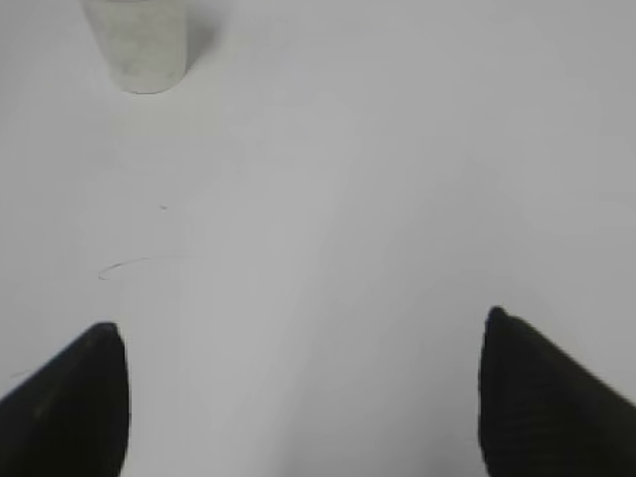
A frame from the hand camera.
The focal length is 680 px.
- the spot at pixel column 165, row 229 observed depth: 40 centimeters.
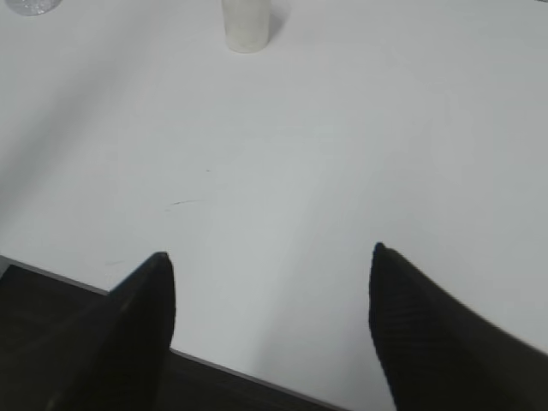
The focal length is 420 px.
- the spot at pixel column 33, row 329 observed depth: 32 centimeters.
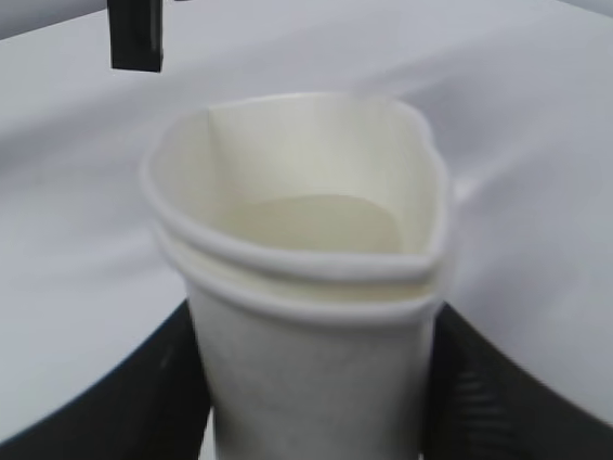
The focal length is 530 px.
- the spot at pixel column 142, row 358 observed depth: 9 centimeters.
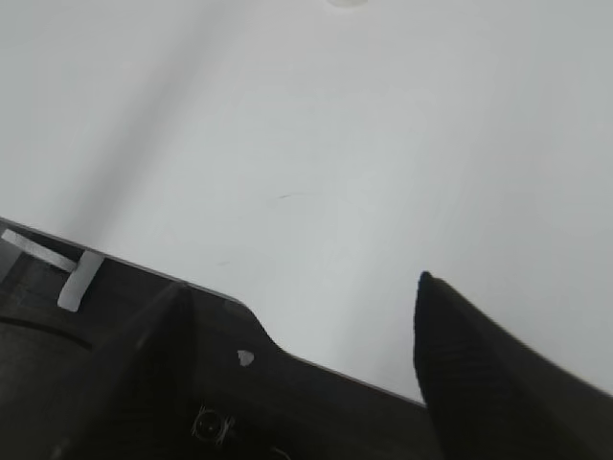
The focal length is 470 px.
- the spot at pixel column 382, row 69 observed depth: 45 centimeters.
